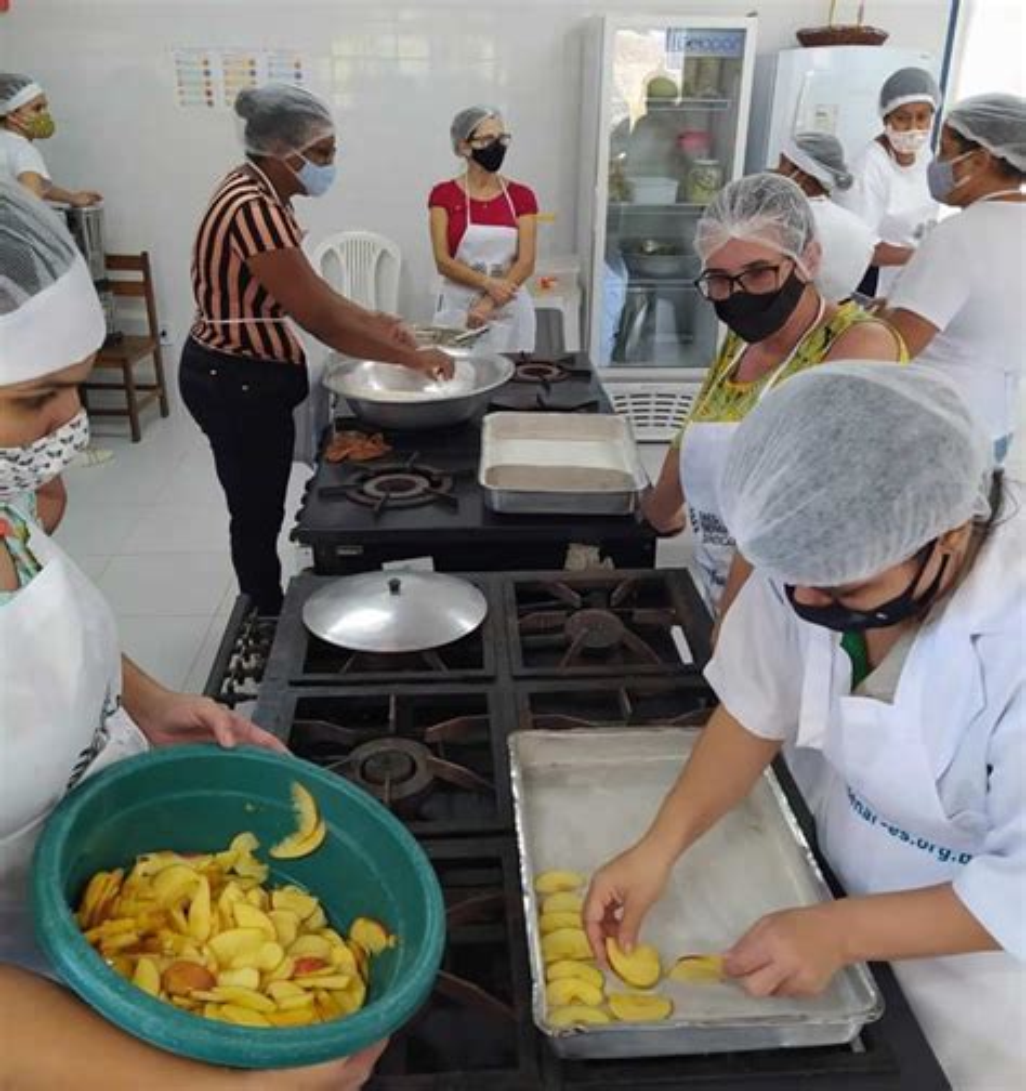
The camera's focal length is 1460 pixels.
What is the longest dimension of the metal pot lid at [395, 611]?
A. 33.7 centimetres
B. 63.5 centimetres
A.
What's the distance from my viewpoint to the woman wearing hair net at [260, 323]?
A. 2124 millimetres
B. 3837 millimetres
B.
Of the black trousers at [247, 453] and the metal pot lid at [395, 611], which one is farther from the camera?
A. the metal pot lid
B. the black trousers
B.
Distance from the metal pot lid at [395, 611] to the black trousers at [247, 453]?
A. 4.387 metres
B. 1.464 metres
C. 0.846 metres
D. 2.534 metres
B.
